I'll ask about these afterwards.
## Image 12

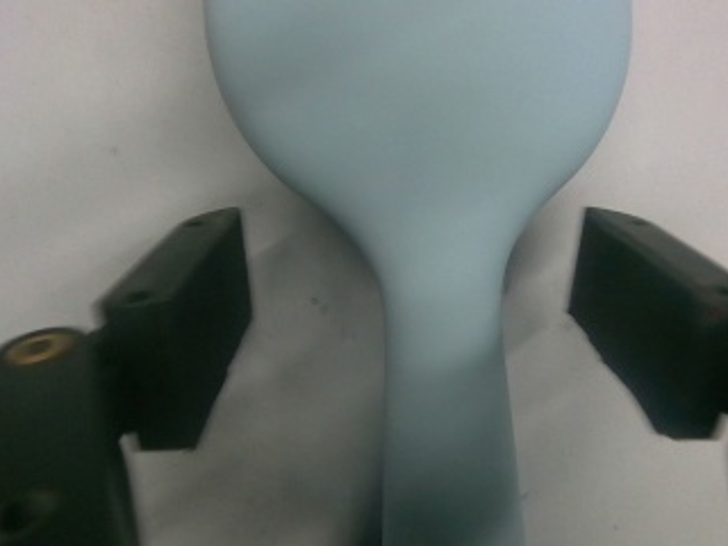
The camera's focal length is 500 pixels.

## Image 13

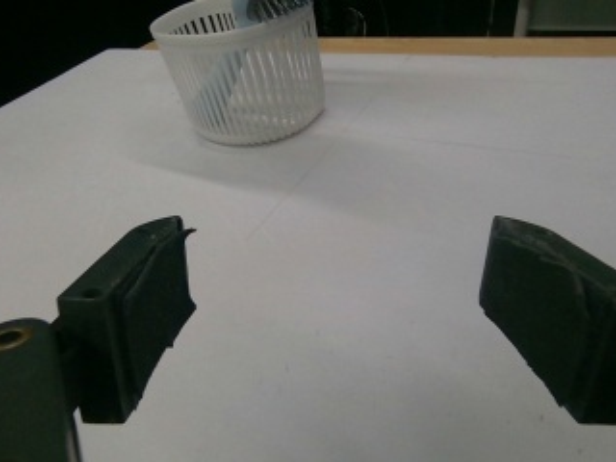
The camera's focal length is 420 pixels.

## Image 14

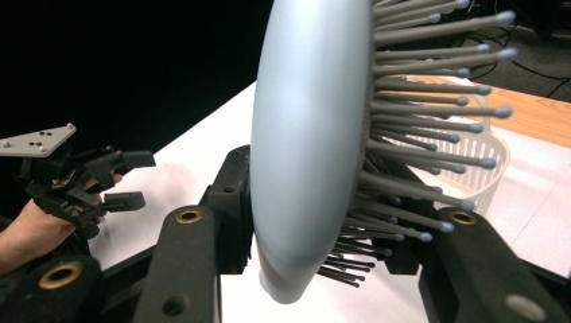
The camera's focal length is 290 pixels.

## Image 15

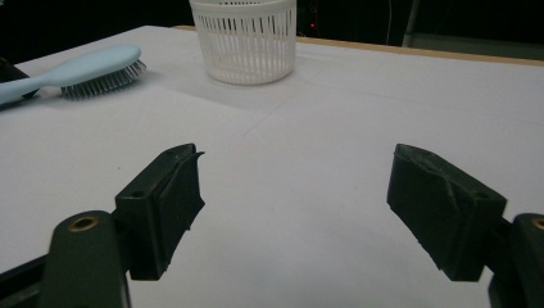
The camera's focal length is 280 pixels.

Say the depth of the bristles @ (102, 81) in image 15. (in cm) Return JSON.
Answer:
{"answer_cm": 36.1}
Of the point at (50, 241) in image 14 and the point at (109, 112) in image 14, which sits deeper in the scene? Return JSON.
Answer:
{"answer": "point at (109, 112) in image 14"}
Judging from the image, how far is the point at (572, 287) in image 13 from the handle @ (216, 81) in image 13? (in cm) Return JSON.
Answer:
{"answer_cm": 28.5}
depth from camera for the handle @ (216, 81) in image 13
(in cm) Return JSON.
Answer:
{"answer_cm": 30.6}
